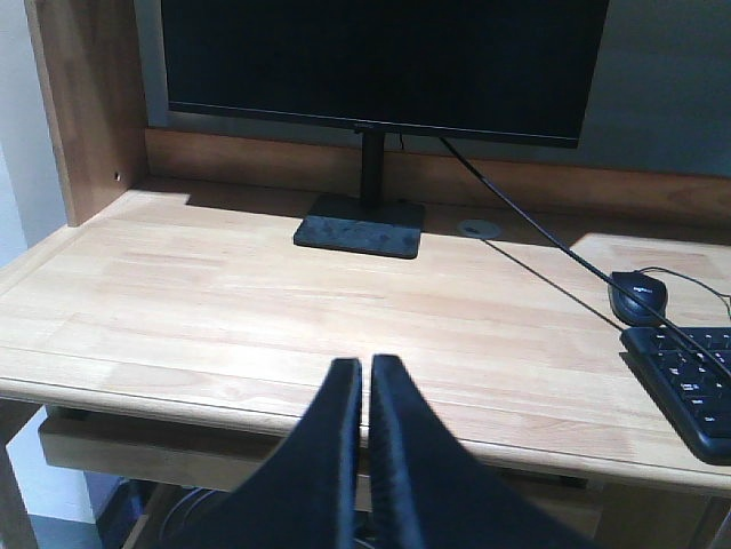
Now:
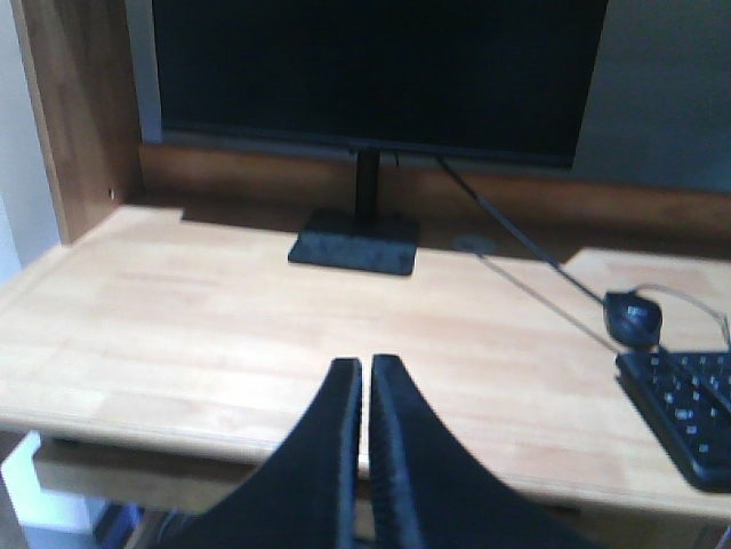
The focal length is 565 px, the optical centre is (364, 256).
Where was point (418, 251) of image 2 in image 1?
[423, 234]
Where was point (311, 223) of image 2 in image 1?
[316, 207]
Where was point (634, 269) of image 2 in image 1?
[639, 252]
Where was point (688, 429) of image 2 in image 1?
[694, 402]
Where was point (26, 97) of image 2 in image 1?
[34, 78]
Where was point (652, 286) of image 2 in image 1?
[658, 269]
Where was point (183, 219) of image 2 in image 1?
[189, 202]
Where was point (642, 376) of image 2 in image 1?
[648, 351]
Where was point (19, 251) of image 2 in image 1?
[26, 230]
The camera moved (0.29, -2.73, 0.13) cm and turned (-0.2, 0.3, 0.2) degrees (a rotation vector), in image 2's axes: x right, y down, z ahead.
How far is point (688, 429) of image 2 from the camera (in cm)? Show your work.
In image 1: (694, 402)
Lens distortion: small
Without the rotation = (694, 402) rotated by (0.2, -0.3, -0.2) degrees = (690, 398)
Disparity in y = 398 - 429 = -31 px
Pixels from centre = 398 - 256 = 142 px
Depth = (focal length × move down - pixels from centre × move ahead) / disparity = (565 × (-2.73) - 142 × 0.13) / (-31) = (-1542.45 - 18.46) / (-31) = -1560.91 / (-31) = 50.4 cm
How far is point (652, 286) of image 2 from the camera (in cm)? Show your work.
In image 1: (658, 269)
Lens distortion: small
Without the rotation = (658, 269) rotated by (0.2, -0.3, -0.2) degrees = (654, 266)
Disparity in y = 266 - 286 = -20 px
Pixels from centre = 266 - 256 = 10 px
Depth = (focal length × move down - pixels from centre × move ahead) / disparity = (565 × (-2.73) - 10 × 0.13) / (-20) = (-1542.45 - 1.3) / (-20) = -1543.75 / (-20) = 77.2 cm
